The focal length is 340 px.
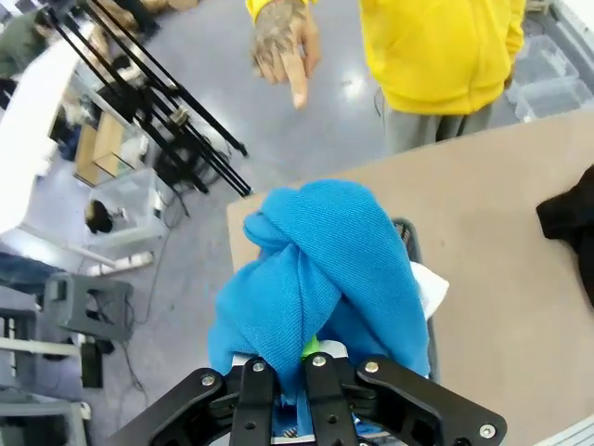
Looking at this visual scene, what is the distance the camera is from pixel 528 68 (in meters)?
1.499

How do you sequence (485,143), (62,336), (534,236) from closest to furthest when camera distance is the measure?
(534,236) < (485,143) < (62,336)

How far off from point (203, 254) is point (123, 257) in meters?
0.562

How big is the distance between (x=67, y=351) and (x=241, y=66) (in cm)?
207.9

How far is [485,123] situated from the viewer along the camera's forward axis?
814 mm

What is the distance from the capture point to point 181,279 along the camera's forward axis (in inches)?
64.54

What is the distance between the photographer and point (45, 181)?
239.2 centimetres

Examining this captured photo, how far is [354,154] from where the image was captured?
1615 millimetres

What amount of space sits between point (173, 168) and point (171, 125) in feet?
2.649

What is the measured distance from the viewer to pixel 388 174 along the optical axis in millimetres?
602

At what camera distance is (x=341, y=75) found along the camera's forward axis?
1.807 meters

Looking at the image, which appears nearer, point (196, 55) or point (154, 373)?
point (154, 373)

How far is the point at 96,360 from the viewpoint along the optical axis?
1.558 m

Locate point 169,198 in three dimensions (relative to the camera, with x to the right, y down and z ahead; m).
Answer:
(-0.725, -0.154, 1.829)

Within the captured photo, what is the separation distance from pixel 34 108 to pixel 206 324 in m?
1.329

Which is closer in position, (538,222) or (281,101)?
(538,222)

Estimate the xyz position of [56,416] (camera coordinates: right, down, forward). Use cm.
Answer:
(-135.1, 107.7, 131.3)
